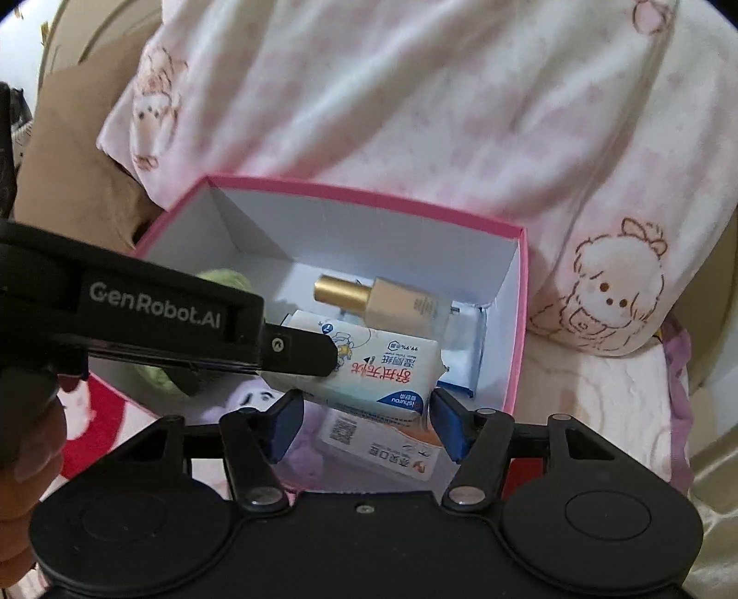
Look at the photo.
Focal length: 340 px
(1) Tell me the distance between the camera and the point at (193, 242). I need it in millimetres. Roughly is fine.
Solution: 295 millimeters
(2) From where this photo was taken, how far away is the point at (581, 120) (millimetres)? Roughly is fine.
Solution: 175 millimeters
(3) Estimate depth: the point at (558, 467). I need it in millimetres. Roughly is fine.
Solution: 62 millimeters
